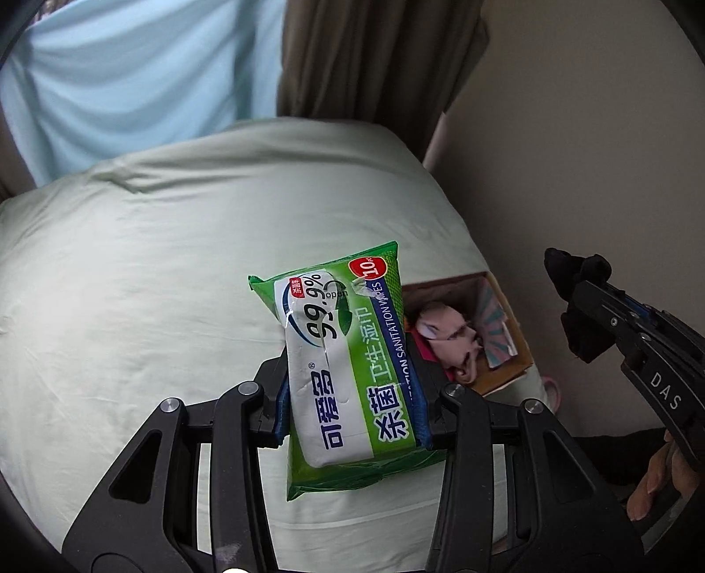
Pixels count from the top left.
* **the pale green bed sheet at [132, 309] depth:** 355 mm
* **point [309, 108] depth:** 673 mm
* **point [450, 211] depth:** 602 mm
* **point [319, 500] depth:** 264 mm
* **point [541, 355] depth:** 547 mm
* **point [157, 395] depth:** 298 mm
